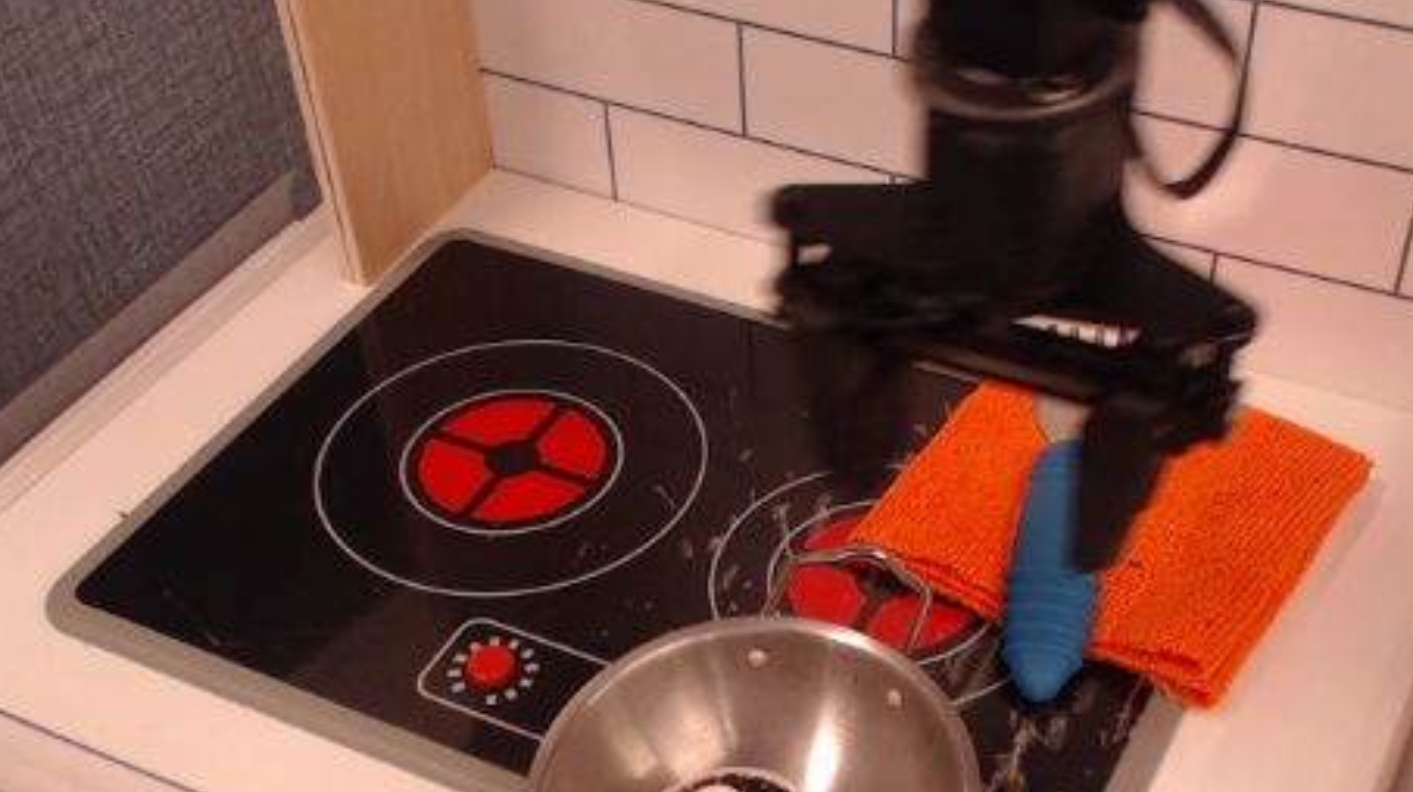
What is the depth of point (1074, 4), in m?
0.318
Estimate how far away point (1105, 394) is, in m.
0.371
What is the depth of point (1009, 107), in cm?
32.6
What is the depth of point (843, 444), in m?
0.409
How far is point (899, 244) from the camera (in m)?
0.375
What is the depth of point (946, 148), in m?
0.347
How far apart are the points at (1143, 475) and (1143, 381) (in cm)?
1.9
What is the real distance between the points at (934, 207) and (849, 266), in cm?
3.5
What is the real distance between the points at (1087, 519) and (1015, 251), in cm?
6.3
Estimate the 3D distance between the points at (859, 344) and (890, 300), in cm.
1.2
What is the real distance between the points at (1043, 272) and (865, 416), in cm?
6.3
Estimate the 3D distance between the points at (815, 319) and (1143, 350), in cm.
6.7
